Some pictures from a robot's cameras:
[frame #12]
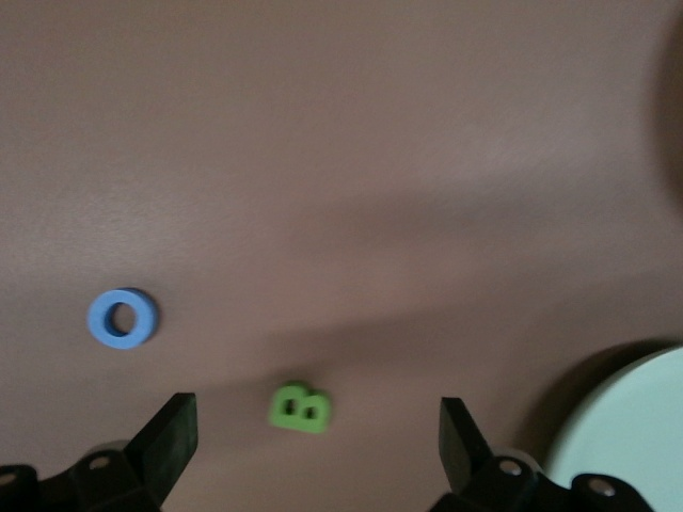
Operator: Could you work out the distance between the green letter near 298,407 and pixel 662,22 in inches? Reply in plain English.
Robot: About 12.5 in, straight-line.
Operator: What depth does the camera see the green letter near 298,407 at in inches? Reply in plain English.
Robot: I'd estimate 9.3 in.
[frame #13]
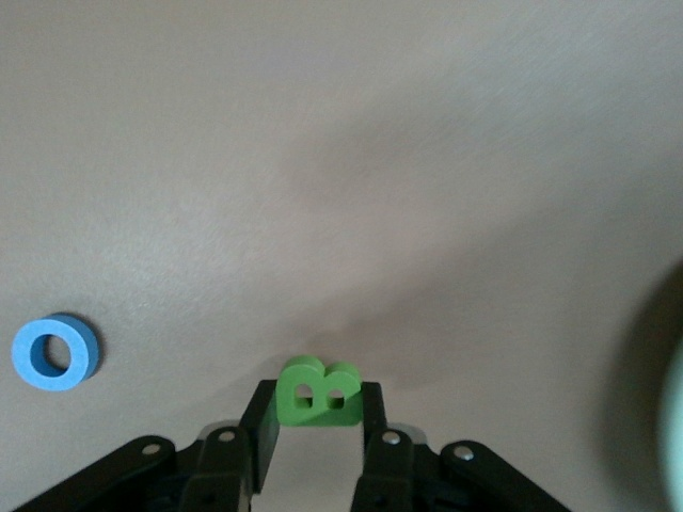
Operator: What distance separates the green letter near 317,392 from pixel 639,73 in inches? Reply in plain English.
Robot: Estimated: 6.7 in.
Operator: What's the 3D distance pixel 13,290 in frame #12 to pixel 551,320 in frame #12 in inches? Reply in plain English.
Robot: The distance is about 12.4 in.
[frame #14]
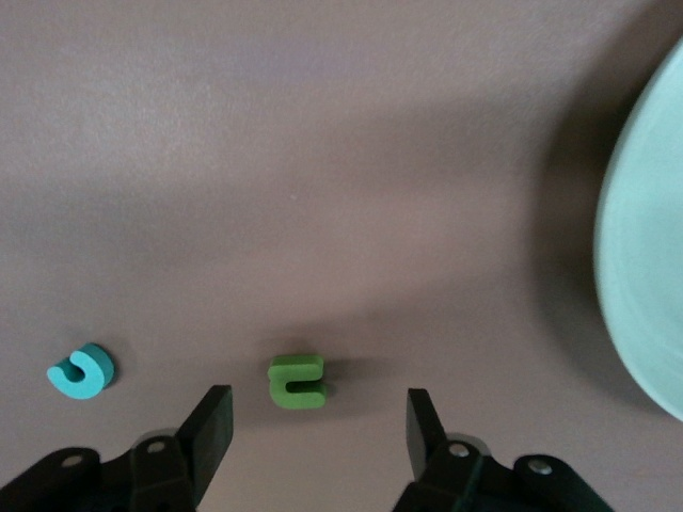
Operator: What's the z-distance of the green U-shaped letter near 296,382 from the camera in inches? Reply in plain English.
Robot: Around 7.3 in.
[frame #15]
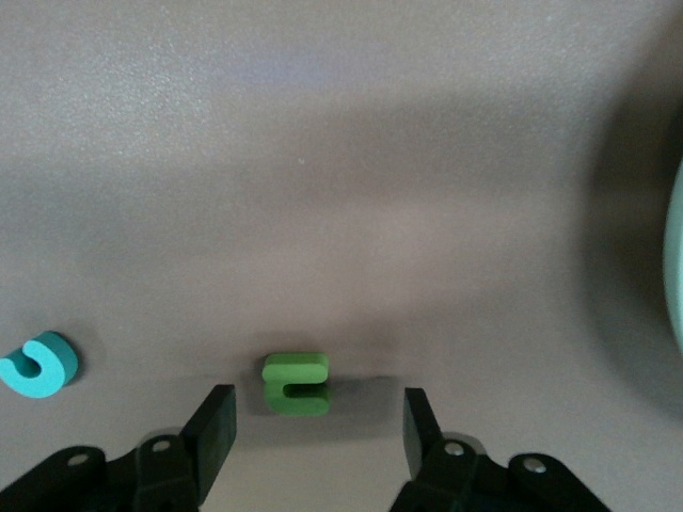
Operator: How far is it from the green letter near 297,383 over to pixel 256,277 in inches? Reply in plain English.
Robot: Straight line: 1.8 in.
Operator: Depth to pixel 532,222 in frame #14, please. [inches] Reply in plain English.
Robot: 6.5 in.
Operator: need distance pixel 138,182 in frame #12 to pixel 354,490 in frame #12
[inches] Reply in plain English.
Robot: 8.8 in or so.
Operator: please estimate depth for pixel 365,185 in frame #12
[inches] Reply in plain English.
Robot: The camera is 9.5 in from pixel 365,185 in frame #12.
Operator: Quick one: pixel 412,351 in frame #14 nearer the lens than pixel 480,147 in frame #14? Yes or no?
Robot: no
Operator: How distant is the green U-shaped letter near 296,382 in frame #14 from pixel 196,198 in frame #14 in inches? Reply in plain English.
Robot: About 3.6 in, straight-line.
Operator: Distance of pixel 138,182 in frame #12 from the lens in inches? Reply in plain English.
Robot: I'd estimate 9.0 in.
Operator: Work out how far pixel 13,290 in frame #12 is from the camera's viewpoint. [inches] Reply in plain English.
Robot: About 8.9 in from the camera.
